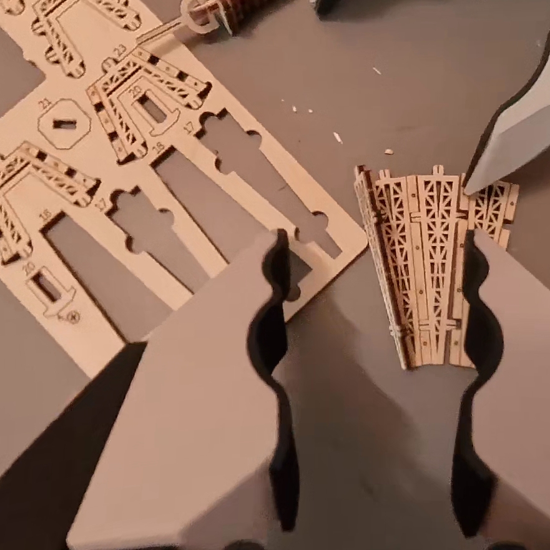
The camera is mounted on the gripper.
pixel (525, 379)/pixel (443, 457) closer to camera: pixel (525, 379)
far object pixel (321, 97) vs pixel (273, 237): pixel (321, 97)
pixel (33, 281) depth (from camera): 17.2 cm
pixel (35, 131) distance from lens: 17.9 cm
